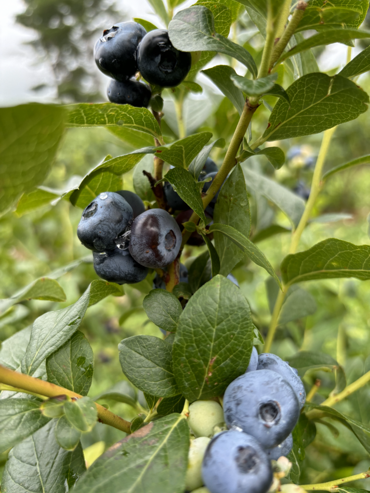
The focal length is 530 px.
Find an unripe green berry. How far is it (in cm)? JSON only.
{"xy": [204, 417], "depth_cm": 11.8}
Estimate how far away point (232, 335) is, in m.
0.116
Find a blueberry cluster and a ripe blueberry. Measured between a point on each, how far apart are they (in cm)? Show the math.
Blueberry cluster: at (127, 237), depth ~ 14.0 cm
Ripe blueberry: at (262, 406), depth ~ 10.9 cm
Offset in the image plane ~ 4.8 cm
Depth offset = 14.0 - 10.9 = 3.1 cm
Total distance = sqrt(offset in the image plane**2 + depth offset**2) = sqrt(4.8**2 + 3.1**2) = 5.7 cm
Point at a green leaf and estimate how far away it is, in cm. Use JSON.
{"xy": [212, 340], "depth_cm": 11.7}
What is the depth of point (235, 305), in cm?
11.6
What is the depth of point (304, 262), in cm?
16.5
